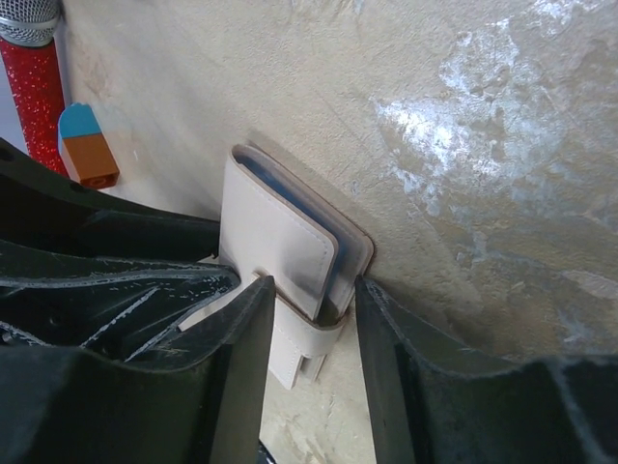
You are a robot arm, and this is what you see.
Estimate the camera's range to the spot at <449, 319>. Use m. 0.13 metres
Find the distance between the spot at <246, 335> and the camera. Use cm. 9 centimetres
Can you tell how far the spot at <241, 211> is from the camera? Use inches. 7 inches
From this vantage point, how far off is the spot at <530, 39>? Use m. 0.09 metres
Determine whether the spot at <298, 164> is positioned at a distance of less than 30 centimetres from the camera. yes
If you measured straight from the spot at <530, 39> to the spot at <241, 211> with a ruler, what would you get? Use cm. 12 centimetres
